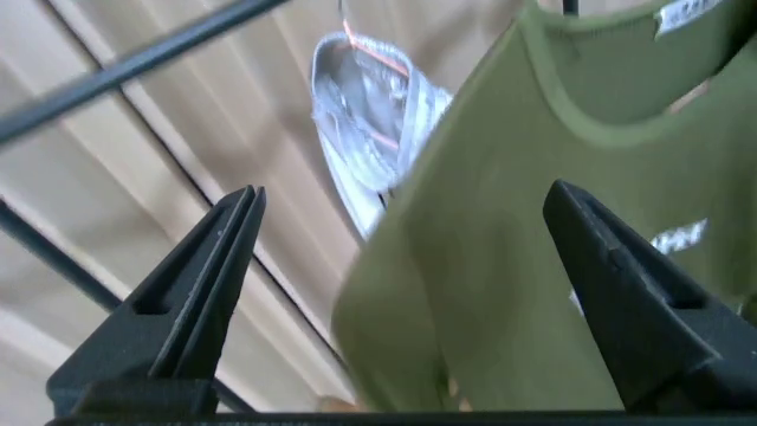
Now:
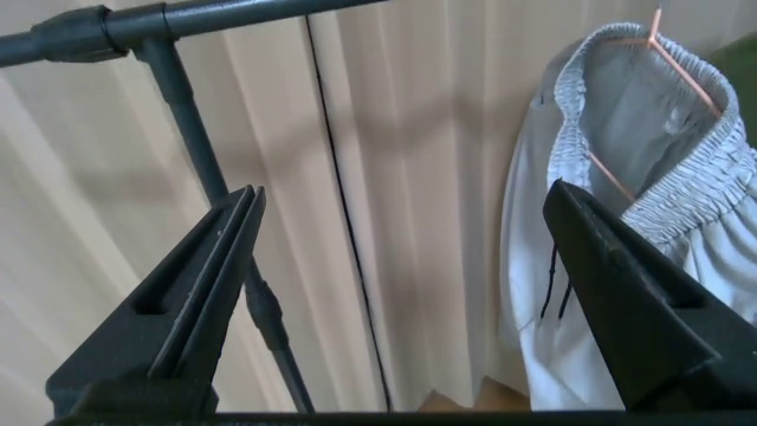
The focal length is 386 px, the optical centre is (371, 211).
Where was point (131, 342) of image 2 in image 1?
on the gripper
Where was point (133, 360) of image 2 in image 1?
on the gripper
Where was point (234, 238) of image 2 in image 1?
on the gripper
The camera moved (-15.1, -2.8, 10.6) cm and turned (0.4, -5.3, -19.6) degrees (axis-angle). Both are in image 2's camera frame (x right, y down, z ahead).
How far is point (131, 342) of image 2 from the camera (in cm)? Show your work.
In image 1: it moves with the camera, so can't triangulate
Depth by eye ≈ 8.9 cm
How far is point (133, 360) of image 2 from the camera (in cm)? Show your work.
In image 1: it moves with the camera, so can't triangulate
Depth by eye ≈ 8.8 cm
